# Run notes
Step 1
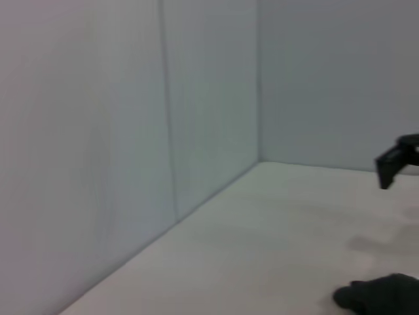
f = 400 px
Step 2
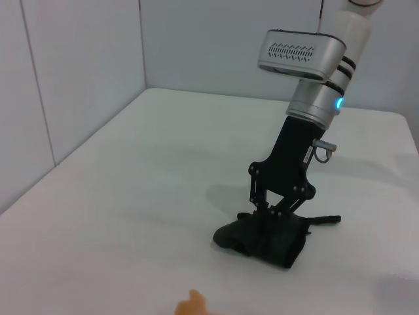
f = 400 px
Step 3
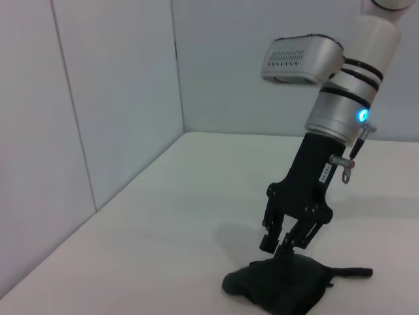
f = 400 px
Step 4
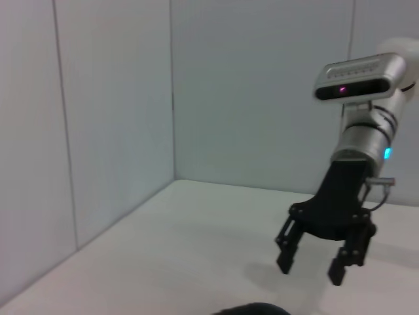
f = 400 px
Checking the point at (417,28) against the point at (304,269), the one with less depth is the point at (304,269).
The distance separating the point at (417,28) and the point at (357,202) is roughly four hundred ninety-six millimetres.
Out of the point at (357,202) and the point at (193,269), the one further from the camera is the point at (193,269).
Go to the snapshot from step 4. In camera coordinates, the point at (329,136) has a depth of eight hundred eighty-five millimetres.
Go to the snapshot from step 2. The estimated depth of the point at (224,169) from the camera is six hundred eighty-four millimetres.
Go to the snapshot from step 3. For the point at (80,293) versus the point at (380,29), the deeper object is the point at (80,293).
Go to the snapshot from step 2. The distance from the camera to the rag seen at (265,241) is four hundred eighty-nine millimetres.
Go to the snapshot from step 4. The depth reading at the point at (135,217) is eight hundred twelve millimetres.
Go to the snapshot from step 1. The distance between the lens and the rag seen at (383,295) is four hundred seventy millimetres.
